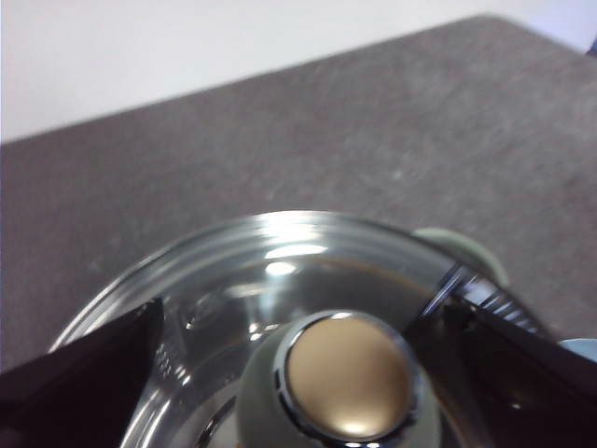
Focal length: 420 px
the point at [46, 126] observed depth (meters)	0.518
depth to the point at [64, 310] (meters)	0.354
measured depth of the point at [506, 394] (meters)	0.102
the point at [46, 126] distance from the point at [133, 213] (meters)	0.200
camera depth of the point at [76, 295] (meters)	0.363
